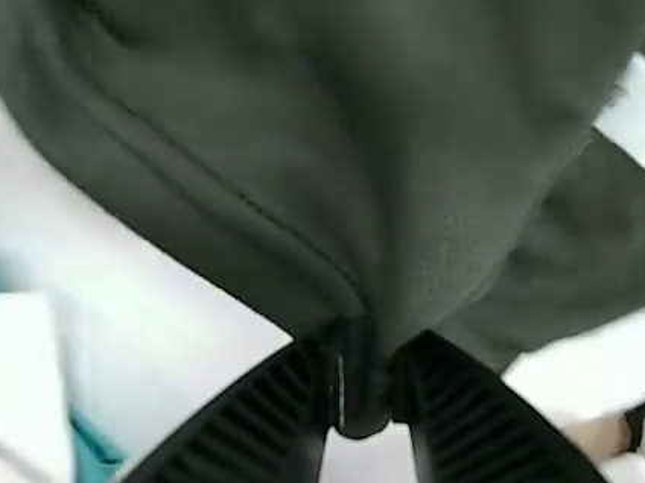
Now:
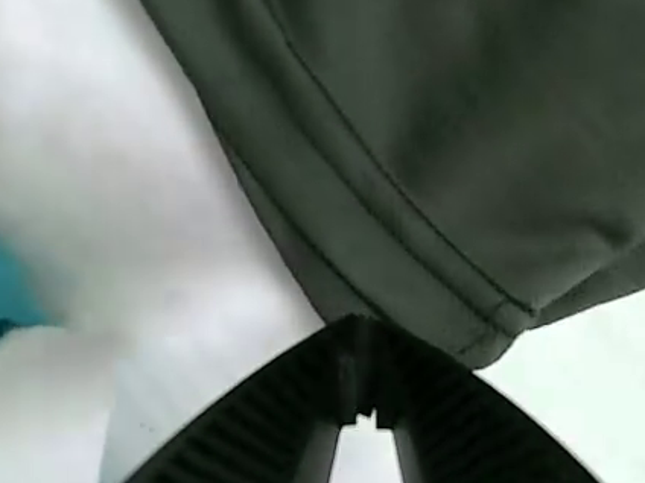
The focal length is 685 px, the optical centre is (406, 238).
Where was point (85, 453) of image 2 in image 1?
[56, 382]
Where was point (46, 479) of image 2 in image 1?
[29, 402]
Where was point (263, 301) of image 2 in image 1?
[171, 259]
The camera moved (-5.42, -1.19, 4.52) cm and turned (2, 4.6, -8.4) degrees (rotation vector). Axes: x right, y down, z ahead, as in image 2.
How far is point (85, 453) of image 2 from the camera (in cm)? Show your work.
Same point in image 1: (56, 382)
Lens distortion: small
With the camera's turn undone = (56, 382) rotated by (-2, -4.6, 8.4) degrees = (-40, 355)
Shift in x = -40 - 85 = -125 px
Pixels from centre = -40 - 406 = -446 px
Depth = (focal length × move right - pixels from centre × move ahead) / shift = (685 × (-5.42) - (-446) × 4.52) / (-125) = (-3712.7 - (-2015.92)) / (-125) = -1696.78 / (-125) = 13.6 cm
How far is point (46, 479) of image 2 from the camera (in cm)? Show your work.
Same point in image 1: (29, 402)
Lens distortion: small
With the camera's turn undone = (29, 402) rotated by (-2, -4.6, 8.4) degrees = (-73, 372)
Shift in x = -73 - 46 = -119 px
Pixels from centre = -73 - 406 = -479 px
Depth = (focal length × move right - pixels from centre × move ahead) / shift = (685 × (-5.42) - (-479) × 4.52) / (-119) = (-3712.7 - (-2165.08)) / (-119) = -1547.62 / (-119) = 13.0 cm
